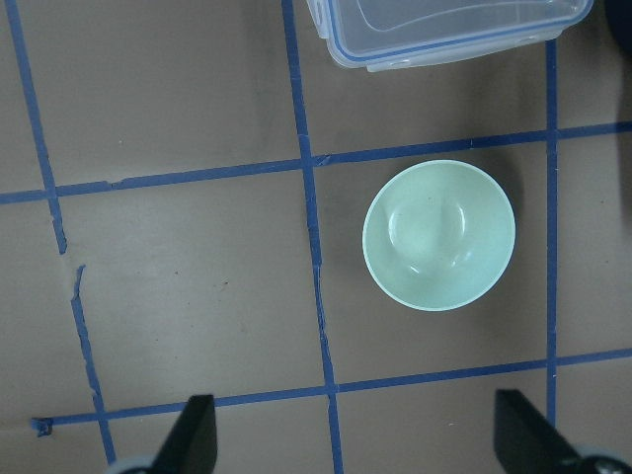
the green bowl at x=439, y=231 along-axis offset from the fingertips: 30 centimetres
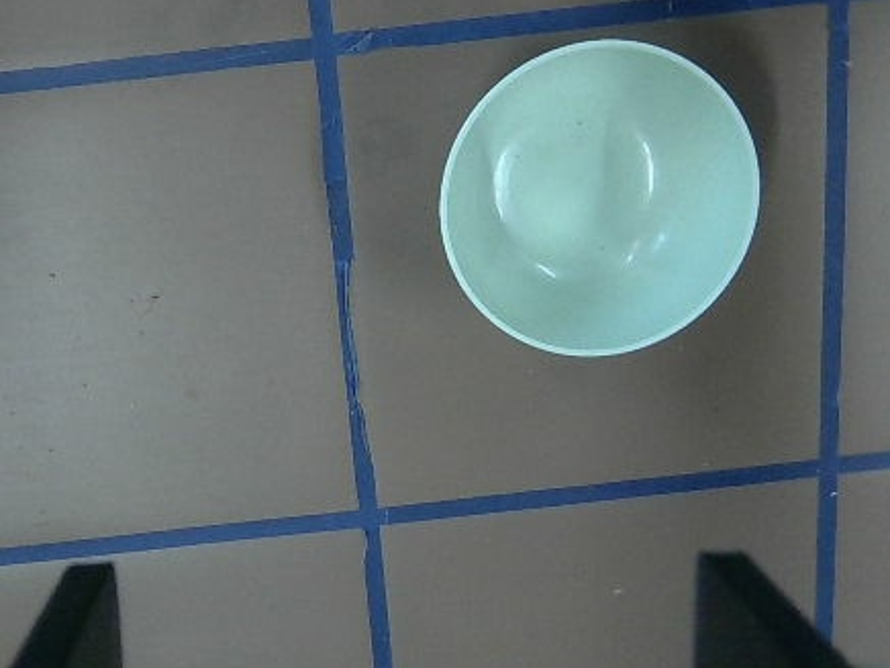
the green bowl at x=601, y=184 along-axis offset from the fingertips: 30 centimetres
